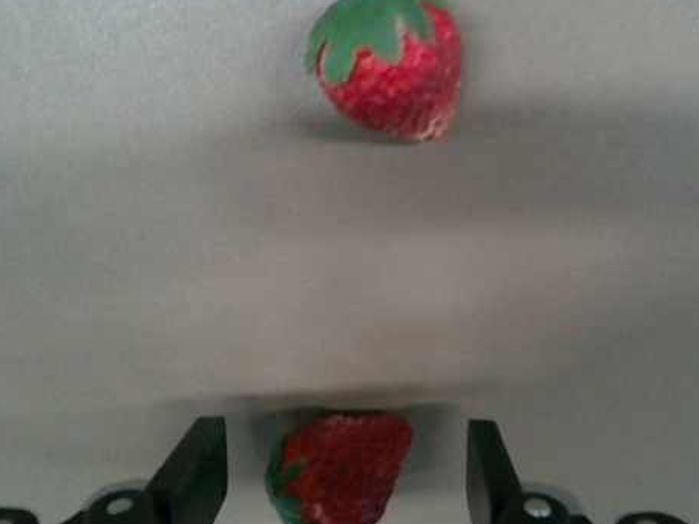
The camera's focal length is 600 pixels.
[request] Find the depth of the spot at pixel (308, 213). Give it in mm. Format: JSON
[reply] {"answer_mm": 149}
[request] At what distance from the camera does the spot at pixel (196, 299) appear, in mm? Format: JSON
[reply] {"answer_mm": 159}
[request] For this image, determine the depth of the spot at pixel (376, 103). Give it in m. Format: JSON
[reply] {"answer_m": 0.11}
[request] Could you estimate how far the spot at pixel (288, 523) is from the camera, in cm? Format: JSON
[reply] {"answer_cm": 15}
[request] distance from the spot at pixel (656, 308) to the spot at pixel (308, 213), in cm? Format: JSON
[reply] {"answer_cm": 9}
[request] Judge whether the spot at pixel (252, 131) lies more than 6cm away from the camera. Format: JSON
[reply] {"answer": true}
